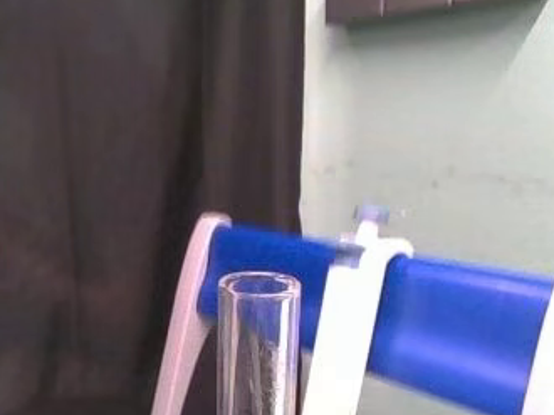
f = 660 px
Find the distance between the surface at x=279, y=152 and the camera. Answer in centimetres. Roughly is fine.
I'd estimate 89 centimetres.
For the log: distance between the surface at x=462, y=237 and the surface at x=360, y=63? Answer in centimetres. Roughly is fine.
About 26 centimetres apart.
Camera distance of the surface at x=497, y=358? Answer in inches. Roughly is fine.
About 13 inches.
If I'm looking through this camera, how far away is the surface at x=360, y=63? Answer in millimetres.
Around 885 millimetres.
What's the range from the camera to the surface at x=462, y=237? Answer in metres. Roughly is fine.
That's 0.81 metres.
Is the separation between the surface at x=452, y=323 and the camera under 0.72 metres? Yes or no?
Yes
